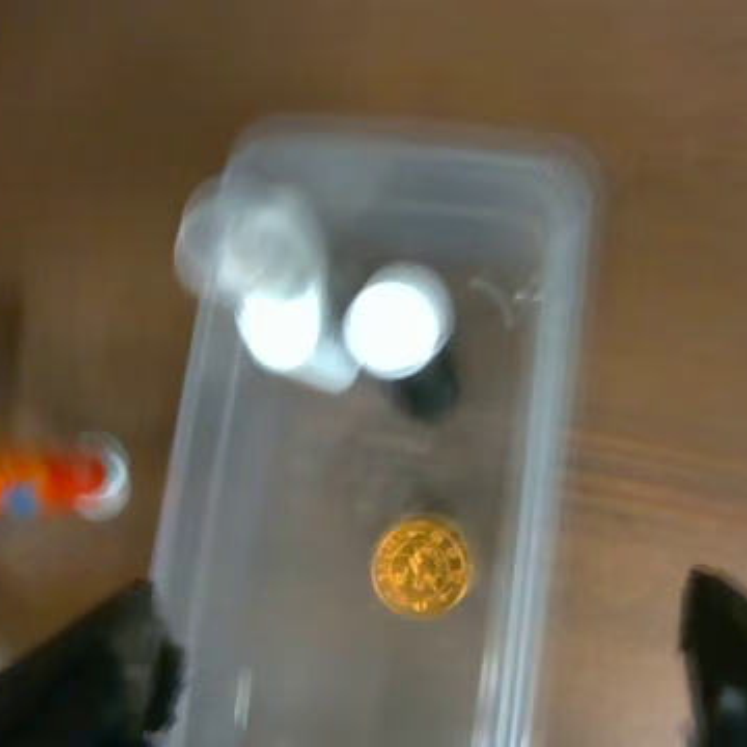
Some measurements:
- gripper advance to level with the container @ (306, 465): 0.214 m
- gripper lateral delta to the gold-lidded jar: 0.010 m right
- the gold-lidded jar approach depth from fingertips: 0.144 m
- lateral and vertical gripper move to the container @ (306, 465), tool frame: 0.046 m left and 0.111 m down
